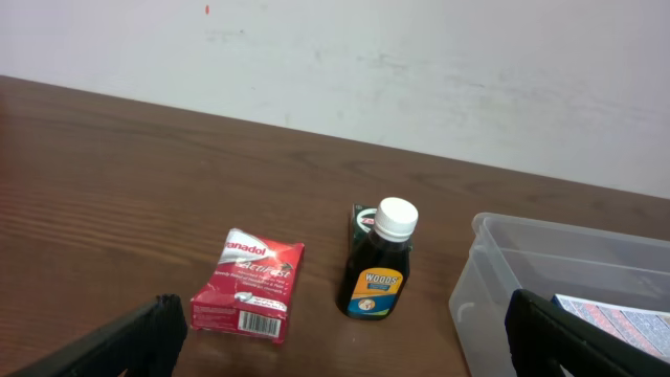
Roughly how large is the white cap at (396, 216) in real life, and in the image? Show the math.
Physical size ≈ 3.2 cm
Opposite edges: (388, 240), (402, 199)
Size in pixels = √((402 − 388)² + (240 − 199)²) = 43 px
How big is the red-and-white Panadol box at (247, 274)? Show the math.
Physical size ≈ 7.9 cm
Opposite edges: (235, 332), (255, 237)
Size in pixels = √((255 − 235)² + (332 − 237)²) = 97 px
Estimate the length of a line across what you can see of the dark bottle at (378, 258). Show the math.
Physical size ≈ 4.7 cm
Opposite edges: (353, 247), (408, 273)
Size in pixels = √((408 − 353)² + (273 − 247)²) = 61 px
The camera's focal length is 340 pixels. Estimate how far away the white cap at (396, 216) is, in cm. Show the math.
Depth = focal length × physical size / size in pixels = 340 × 3.2 / 43 = 25.3 cm
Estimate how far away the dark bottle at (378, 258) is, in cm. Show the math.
Depth = focal length × physical size / size in pixels = 340 × 4.7 / 61 = 26.2 cm
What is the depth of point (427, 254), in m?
0.39
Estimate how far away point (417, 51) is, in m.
0.53
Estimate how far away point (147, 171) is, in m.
0.42
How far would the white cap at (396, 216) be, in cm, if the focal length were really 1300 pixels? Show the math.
Depth = focal length × physical size / size in pixels = 1300 × 3.2 / 43 = 96.7 cm
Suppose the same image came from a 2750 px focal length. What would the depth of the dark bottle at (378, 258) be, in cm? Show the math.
Depth = focal length × physical size / size in pixels = 2750 × 4.7 / 61 = 211.9 cm
